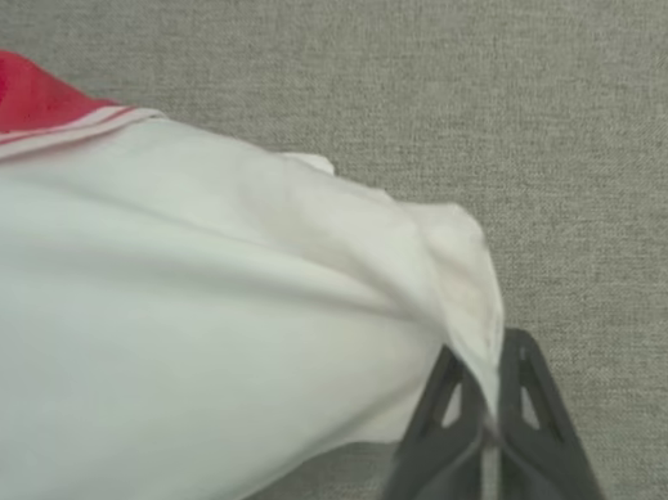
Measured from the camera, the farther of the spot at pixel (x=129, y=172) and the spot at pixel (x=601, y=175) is the spot at pixel (x=601, y=175).
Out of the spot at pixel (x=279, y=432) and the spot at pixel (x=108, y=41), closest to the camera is the spot at pixel (x=279, y=432).
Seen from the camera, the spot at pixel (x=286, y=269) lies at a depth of 10.4 cm.
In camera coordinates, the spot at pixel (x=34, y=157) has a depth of 12.9 cm.
